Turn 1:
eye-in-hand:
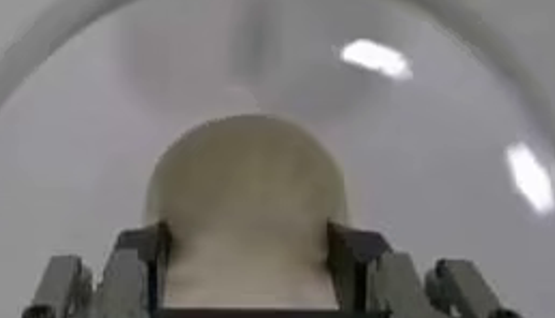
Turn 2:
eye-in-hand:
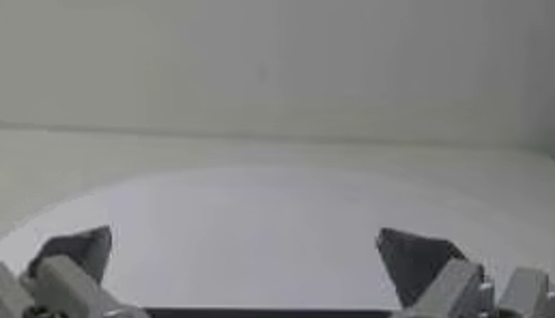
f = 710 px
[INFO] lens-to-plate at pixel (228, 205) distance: 44.2 centimetres
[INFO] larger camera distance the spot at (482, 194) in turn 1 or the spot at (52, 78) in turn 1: The spot at (482, 194) in turn 1
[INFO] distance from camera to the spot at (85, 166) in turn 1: 35.4 centimetres
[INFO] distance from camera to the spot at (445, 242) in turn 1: 39.9 centimetres
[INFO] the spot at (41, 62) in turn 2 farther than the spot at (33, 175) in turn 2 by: 8.6 centimetres
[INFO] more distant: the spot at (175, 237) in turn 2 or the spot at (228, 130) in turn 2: The spot at (228, 130) in turn 2
